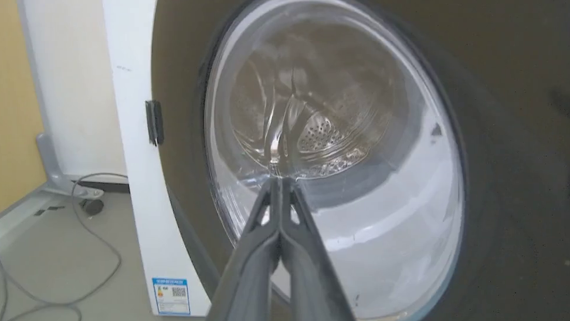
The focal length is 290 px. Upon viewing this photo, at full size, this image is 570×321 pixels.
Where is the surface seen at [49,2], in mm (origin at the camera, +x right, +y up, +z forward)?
(-674, 455, 803)

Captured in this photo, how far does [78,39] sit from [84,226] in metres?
0.577

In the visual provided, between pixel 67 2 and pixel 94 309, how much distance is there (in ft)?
2.740

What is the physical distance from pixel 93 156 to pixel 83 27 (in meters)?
0.427

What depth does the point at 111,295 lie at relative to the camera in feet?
2.224

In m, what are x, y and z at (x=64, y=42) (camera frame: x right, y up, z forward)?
(-0.665, 0.356, 0.852)

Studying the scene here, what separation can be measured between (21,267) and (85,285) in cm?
20.9

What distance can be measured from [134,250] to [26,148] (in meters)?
0.482

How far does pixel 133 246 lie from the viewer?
0.827m

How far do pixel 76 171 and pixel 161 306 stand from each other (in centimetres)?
72.1

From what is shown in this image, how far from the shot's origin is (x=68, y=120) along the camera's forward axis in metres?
0.957

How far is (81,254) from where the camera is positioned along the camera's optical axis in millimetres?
793

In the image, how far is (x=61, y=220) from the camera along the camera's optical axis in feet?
3.024

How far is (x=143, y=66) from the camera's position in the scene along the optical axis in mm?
395

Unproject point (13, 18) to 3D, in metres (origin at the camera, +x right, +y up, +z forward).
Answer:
(-0.768, 0.402, 0.782)

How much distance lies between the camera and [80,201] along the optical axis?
990mm

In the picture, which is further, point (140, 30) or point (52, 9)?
point (52, 9)

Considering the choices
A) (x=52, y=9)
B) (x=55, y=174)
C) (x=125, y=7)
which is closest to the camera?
(x=125, y=7)

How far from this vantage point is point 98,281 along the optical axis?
713 millimetres

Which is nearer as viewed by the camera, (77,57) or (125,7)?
(125,7)

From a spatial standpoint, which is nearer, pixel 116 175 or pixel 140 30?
pixel 140 30

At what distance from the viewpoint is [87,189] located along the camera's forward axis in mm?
1000

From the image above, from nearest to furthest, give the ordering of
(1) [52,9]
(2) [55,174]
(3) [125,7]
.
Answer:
(3) [125,7] < (1) [52,9] < (2) [55,174]
